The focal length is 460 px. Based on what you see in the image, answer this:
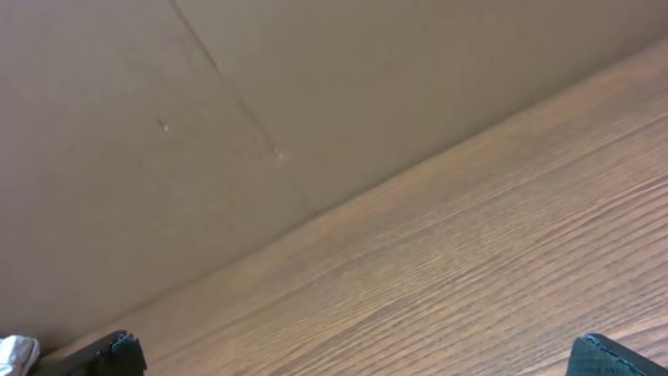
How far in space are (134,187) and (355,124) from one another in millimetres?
312

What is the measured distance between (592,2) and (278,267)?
51.2 cm

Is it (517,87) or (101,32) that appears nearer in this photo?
(101,32)

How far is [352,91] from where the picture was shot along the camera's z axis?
57.9 cm

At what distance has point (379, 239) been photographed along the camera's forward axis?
0.515m

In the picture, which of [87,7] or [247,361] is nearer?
[247,361]

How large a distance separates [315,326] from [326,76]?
0.301 meters

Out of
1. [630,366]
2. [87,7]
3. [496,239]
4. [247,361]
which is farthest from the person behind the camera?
[87,7]

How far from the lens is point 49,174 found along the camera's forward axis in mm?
614

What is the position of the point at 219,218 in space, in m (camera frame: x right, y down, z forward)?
(-0.162, 0.043, 0.659)

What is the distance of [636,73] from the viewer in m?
0.514

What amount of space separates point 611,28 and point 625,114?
0.550ft

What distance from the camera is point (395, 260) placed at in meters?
0.463

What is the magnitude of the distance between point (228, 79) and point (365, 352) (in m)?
0.364

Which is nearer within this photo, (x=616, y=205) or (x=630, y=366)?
(x=630, y=366)

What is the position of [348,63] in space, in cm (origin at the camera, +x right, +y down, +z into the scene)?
(1.9, -15.3, 56.3)

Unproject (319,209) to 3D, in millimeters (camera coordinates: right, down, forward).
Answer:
(-20, 31, 658)

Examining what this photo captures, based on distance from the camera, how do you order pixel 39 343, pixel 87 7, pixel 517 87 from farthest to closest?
pixel 39 343 > pixel 517 87 > pixel 87 7

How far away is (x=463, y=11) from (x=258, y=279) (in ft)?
1.375

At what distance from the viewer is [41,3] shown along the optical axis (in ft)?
1.686

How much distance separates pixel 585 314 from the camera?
28.9 cm

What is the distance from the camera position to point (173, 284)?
713 mm

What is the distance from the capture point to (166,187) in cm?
63.1
